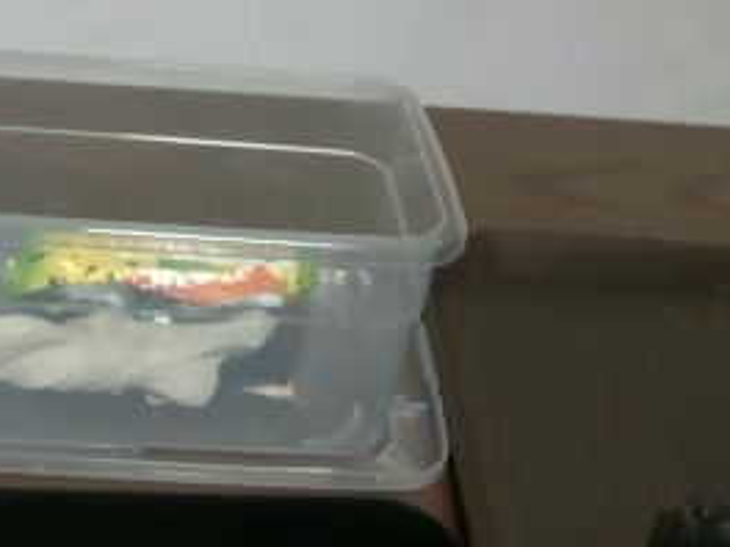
The point at (523, 167) sits 55.8 cm from the camera.
The camera's distance to the point at (1, 73) comes out to 35.5 cm.
The point at (562, 89) sits 62.2 cm from the camera.
Looking through the camera, the point at (543, 51) is about 60.5 cm away.
The actual distance between the point at (706, 158) and the point at (333, 288) is close to 39.8 cm.
Between the point at (523, 167) and the point at (1, 73), the distance is 31.9 cm.
